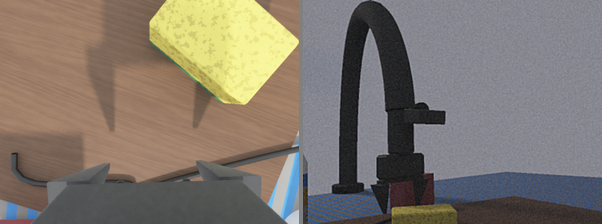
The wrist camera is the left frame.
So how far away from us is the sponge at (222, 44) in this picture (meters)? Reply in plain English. In this image, the depth of the sponge at (222, 44) is roughly 0.117 meters.
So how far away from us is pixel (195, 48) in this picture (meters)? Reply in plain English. In this image, the depth of pixel (195, 48) is roughly 0.117 meters.
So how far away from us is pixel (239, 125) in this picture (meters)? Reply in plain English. In this image, the depth of pixel (239, 125) is roughly 0.163 meters.
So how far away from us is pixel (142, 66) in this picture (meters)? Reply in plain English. In this image, the depth of pixel (142, 66) is roughly 0.158 meters.
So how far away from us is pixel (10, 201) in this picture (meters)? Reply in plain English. In this image, the depth of pixel (10, 201) is roughly 0.169 meters.
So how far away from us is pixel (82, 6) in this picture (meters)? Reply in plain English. In this image, the depth of pixel (82, 6) is roughly 0.153 meters.
